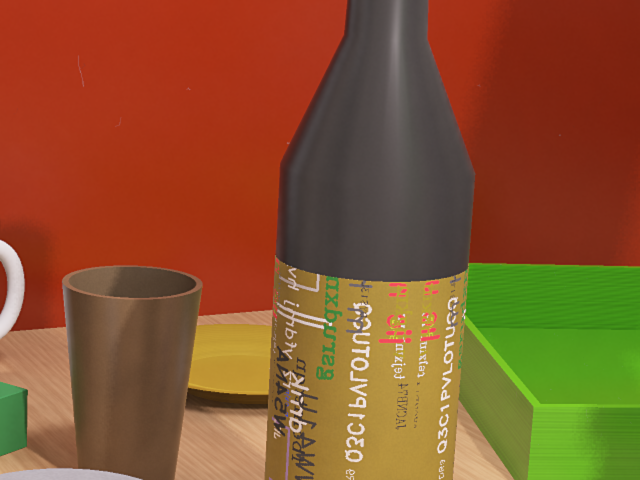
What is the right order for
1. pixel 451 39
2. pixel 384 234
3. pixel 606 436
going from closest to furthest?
pixel 384 234, pixel 606 436, pixel 451 39

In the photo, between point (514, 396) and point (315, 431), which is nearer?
point (315, 431)

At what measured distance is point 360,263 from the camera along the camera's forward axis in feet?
1.987

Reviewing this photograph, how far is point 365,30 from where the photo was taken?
0.611 meters

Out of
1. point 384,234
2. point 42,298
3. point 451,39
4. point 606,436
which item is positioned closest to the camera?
point 384,234

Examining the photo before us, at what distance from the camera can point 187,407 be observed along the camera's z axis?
924mm

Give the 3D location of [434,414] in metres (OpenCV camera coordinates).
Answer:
(0.044, 0.067, 0.629)

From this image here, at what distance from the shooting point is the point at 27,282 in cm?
105.4

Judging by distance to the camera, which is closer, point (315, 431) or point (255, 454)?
point (315, 431)

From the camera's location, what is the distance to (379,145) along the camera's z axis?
602 millimetres

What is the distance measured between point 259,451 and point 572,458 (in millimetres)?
164

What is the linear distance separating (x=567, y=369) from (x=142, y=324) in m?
0.358

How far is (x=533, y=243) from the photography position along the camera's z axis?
123.6 cm

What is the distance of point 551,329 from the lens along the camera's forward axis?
3.673 feet

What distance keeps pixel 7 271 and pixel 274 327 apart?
0.359m

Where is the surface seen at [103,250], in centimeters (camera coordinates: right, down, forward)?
(-14.2, 0.7, 107.3)

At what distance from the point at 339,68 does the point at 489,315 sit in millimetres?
522

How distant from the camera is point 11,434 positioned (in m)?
0.835

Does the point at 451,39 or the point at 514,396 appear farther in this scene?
the point at 451,39

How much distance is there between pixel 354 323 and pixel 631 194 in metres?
0.701

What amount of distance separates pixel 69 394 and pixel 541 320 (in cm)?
34.8

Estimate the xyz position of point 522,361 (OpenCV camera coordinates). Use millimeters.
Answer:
(129, 77, 1039)

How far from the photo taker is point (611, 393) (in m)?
0.983
